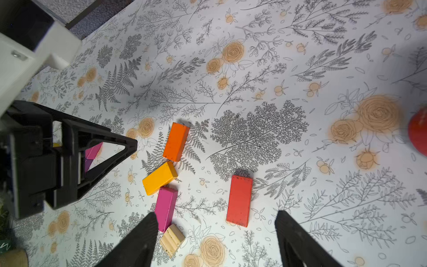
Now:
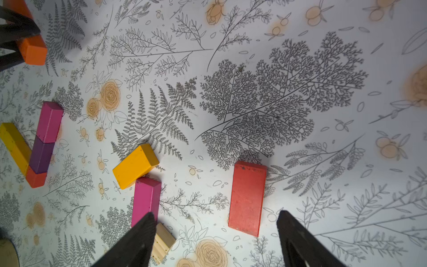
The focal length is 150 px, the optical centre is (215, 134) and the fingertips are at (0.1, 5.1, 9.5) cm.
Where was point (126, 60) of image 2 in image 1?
[162, 105]
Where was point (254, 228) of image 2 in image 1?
[244, 224]
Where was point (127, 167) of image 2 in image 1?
[153, 178]
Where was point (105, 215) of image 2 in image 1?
[127, 220]
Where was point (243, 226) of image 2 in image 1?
[237, 223]
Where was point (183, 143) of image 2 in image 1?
[197, 162]
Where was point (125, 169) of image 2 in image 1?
[151, 180]
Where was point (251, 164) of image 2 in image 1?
[243, 176]
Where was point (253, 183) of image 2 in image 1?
[243, 189]
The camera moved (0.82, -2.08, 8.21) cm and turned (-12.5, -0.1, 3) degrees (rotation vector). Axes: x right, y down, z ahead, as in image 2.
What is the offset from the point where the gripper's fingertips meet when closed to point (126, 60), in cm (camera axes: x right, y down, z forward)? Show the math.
In image 1: (162, 105)
Lens distortion: small
Without the rotation = (162, 105) rotated by (12.5, 0.1, -3) degrees = (156, 72)
Parallax in x = 156 - 126 = 30 px
Pixels from centre = 156 - 215 = -59 px
Depth = (focal length * move right - pixels from centre * move ahead) / parallax = (150 * 0.82 - (-59) * 8.21) / 30 = (123 - (-484.39)) / 30 = 607.39 / 30 = 20.2 cm
Right of the camera: about -12.0 cm
Down from the camera: about -9.3 cm
From the fingertips = (right, down, depth) - fingertips = (-12.0, -9.3, 20.2) - (0.1, 5.1, 9.5) = (-12.1, -14.4, 10.7) cm
Between the fingers? no
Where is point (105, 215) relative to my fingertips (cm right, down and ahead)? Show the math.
In image 1: (127, 220)
Lens distortion: small
Without the rotation = (127, 220) rotated by (12.5, 0.1, -3) degrees = (139, 185)
Parallax in x = 139 - 105 = 34 px
Pixels from centre = 139 - 215 = -76 px
Depth = (focal length * move right - pixels from centre * move ahead) / parallax = (150 * 0.82 - (-76) * 8.21) / 34 = (123 - (-623.96)) / 34 = 746.96 / 34 = 22.0 cm
Right of the camera: about -16.1 cm
Down from the camera: about 11.1 cm
From the fingertips = (right, down, depth) - fingertips = (-16.1, 11.1, 22.0) - (0.1, 5.1, 9.5) = (-16.2, 6.0, 12.5) cm
Between the fingers? no
